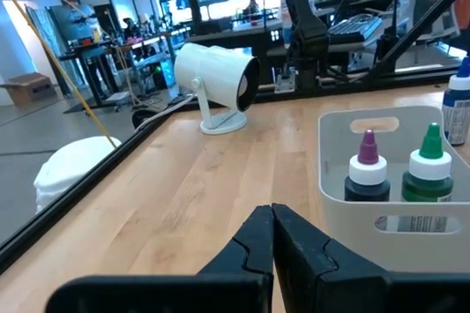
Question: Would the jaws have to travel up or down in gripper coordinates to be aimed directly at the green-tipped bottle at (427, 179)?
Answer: down

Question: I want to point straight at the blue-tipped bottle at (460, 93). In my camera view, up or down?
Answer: up

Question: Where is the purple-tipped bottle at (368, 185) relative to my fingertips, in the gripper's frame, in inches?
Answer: right by 3.7 inches, down by 1.7 inches, forward by 4.6 inches

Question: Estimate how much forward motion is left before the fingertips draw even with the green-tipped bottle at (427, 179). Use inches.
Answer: approx. 4.3 inches

